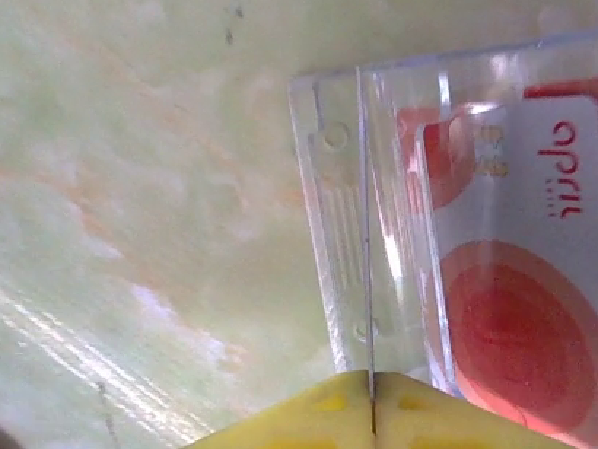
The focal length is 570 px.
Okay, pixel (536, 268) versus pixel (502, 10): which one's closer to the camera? pixel (536, 268)
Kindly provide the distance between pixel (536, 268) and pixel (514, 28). 86 mm
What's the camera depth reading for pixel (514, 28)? 163 mm
